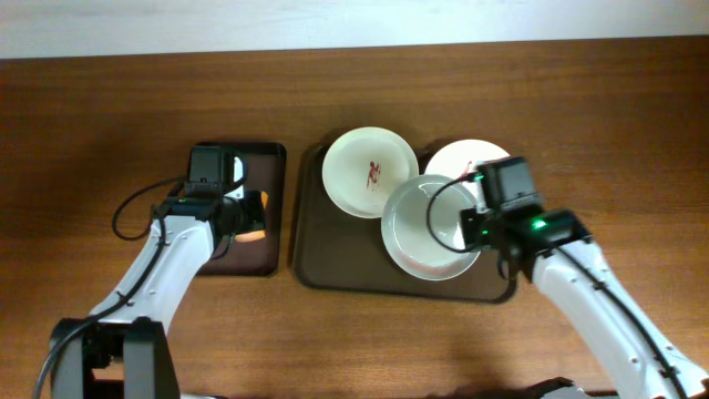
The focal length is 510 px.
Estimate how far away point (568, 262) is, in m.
0.527
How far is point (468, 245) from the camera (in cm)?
74.4
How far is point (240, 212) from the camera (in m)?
0.769
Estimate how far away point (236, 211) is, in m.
0.748
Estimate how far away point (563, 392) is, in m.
0.670
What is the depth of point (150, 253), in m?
0.538
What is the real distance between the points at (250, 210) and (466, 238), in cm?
33.6
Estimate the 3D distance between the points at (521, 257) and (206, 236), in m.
0.363
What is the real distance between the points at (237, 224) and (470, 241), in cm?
34.8
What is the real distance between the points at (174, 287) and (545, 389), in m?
0.509
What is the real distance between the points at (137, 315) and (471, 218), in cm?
47.1
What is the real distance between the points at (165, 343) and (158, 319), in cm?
2.5
